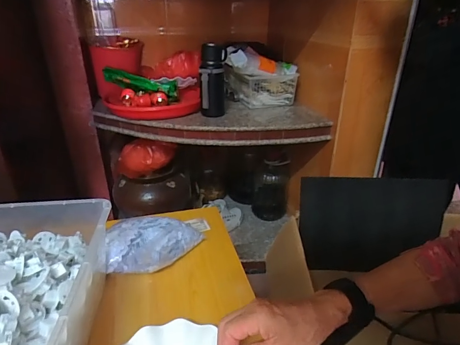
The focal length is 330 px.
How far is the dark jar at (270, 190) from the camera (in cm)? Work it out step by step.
Edges: (274, 161), (268, 221)
Physical size ≈ 27.4 cm
Apparent size = √((274 - 268)² + (221 - 161)²) = 60 px
Distance = focal length × physical size / apparent size = 330 × 27.4 / 60 = 150.7 cm
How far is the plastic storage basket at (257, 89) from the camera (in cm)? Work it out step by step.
Edges: (225, 84), (295, 92)
Physical size ≈ 27.5 cm
Apparent size = √((295 - 225)² + (92 - 84)²) = 70 px
Distance = focal length × physical size / apparent size = 330 × 27.5 / 70 = 129.6 cm
